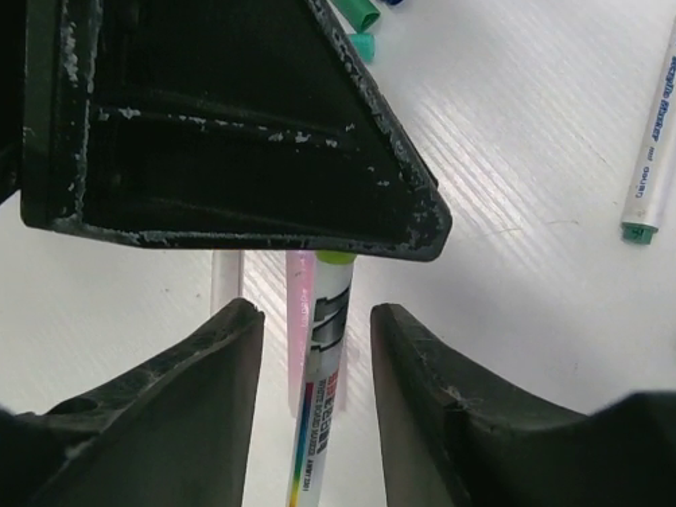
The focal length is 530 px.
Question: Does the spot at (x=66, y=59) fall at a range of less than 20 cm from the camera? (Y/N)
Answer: Y.

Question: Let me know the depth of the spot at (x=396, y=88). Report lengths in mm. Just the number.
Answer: 234

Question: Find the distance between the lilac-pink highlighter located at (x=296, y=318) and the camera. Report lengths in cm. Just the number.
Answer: 24.5

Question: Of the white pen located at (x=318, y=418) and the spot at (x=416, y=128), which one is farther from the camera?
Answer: spot at (x=416, y=128)

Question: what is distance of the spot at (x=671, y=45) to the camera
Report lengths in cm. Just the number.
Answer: 20.6

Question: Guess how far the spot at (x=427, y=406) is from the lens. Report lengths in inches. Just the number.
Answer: 3.0

